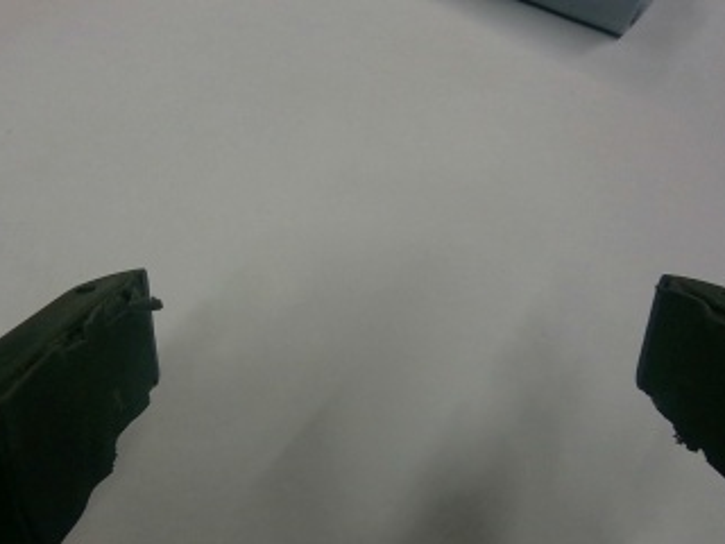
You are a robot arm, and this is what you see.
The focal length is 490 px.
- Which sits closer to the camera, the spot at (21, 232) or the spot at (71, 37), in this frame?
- the spot at (21, 232)
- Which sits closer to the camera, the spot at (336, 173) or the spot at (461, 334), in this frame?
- the spot at (461, 334)
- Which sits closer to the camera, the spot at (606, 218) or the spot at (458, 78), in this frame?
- the spot at (606, 218)
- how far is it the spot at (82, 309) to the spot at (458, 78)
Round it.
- about 0.18 m
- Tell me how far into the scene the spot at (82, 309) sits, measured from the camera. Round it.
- about 0.07 m
